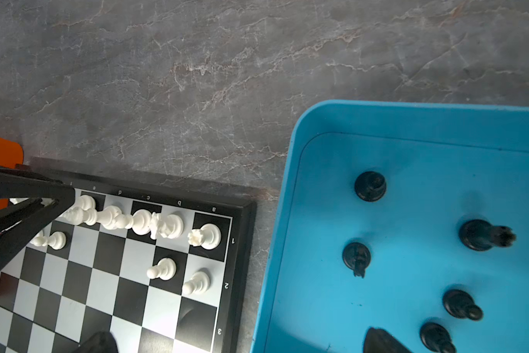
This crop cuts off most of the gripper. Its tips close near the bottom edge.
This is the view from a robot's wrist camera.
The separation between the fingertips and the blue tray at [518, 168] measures nineteen centimetres.
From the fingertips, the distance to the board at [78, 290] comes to twenty-one centimetres.
